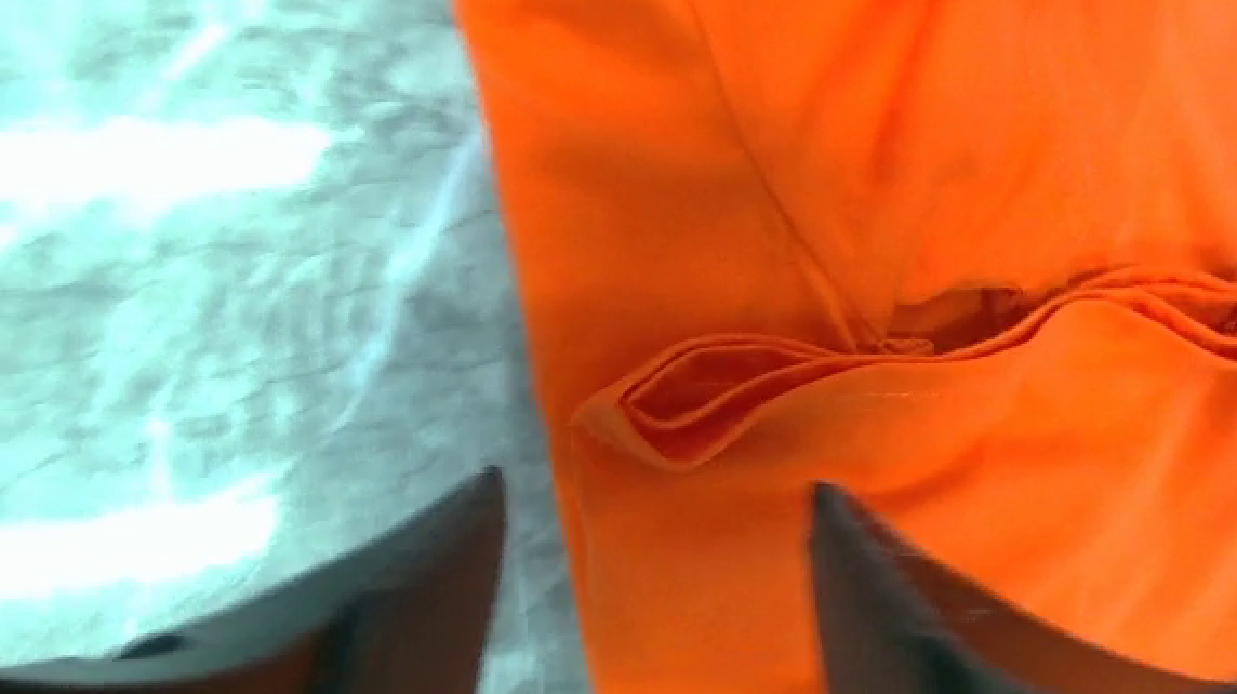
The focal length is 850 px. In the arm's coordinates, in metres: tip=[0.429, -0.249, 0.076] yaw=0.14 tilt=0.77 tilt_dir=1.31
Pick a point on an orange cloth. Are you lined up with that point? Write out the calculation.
Orange cloth: at (892, 169)
Going straight down, the gripper lands at: (595, 441)
Gap right in the image ≈ 0.071 m
Gap up in the image ≈ 0.062 m
Image right, in the arm's axes = (cos(yaw), sin(yaw)) = (cos(0.14), sin(0.14)) = (0.990, 0.140)
Image up, in the arm's axes = (-sin(yaw), cos(yaw)) = (-0.140, 0.990)
Move = gap right × image right + gap up × image up = 0.071 × (0.990, 0.140) + 0.062 × (-0.140, 0.990) = (0.062, 0.071) m
New position = tip + move = (0.429, -0.249) + (0.062, 0.071) = (0.491, -0.178) m
Distance to move = √(0.062² + 0.071²) = 0.094 m
Lined up (within 0.02 m)? 0.094 ≥ 0.02, so no
